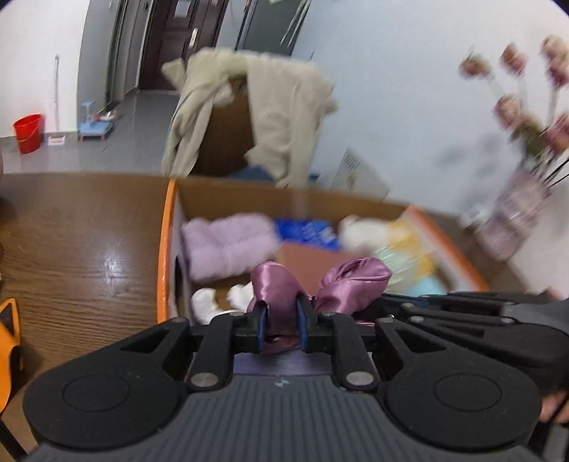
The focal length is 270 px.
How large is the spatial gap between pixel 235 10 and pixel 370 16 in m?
3.041

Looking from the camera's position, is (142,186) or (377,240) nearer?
(377,240)

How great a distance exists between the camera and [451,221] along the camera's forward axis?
583 mm

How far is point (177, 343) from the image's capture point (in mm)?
77

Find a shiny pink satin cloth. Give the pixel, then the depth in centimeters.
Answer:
[276,284], 13.8 centimeters

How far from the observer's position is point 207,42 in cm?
319.3

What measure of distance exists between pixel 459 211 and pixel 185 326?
89.1cm

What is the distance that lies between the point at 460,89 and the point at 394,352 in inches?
39.56

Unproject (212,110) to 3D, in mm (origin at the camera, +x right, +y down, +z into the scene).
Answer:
(-228, -405, 761)

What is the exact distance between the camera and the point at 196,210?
273 millimetres

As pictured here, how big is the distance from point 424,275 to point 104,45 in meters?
3.210

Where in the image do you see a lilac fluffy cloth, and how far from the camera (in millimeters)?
(227, 244), 244 millimeters

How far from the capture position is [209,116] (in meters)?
0.761

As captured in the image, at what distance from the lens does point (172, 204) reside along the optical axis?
0.720 feet

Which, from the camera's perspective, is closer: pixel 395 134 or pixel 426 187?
pixel 426 187

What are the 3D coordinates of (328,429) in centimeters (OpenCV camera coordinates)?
(0.9, 3.8, 4.2)

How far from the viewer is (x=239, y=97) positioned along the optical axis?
776 mm

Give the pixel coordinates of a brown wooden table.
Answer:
(81,241)

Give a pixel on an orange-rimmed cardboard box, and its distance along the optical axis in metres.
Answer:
[163, 249], 0.174 metres

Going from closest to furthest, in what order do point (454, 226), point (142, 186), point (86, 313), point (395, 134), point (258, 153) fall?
point (86, 313) < point (142, 186) < point (454, 226) < point (258, 153) < point (395, 134)

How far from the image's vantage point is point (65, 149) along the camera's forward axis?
5.357ft
